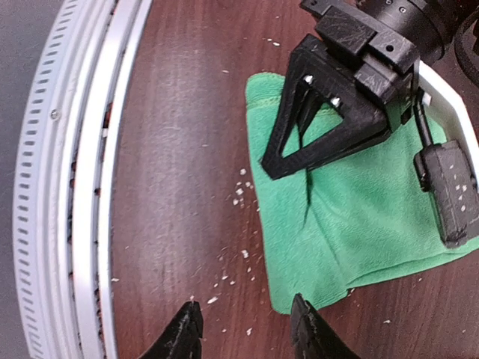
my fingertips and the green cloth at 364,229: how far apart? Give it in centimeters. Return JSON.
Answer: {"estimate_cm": 12.0}
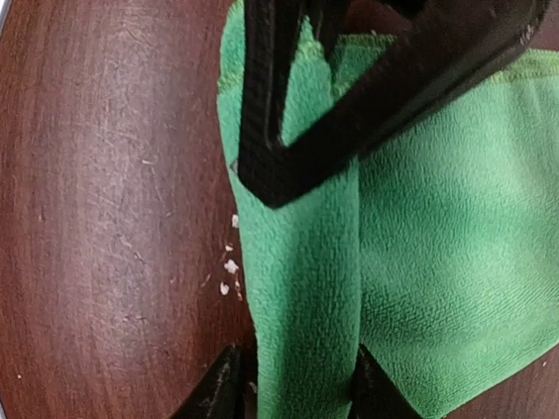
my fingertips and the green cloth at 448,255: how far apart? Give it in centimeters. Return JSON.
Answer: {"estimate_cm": 6.5}
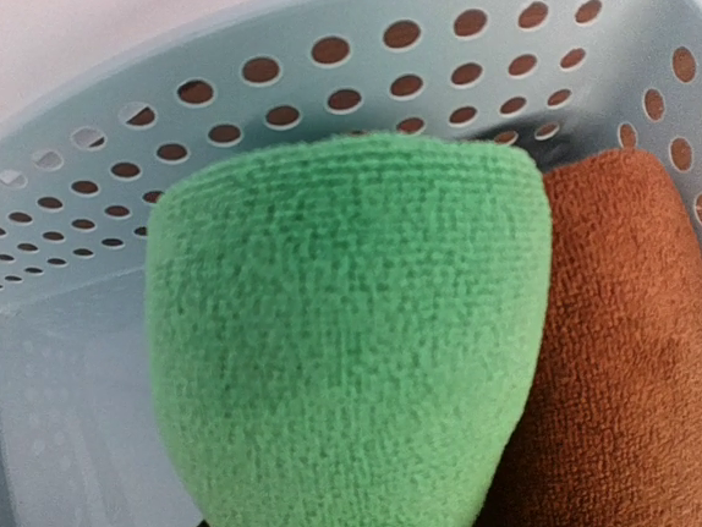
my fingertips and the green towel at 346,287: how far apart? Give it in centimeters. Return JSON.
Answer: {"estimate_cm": 6.2}
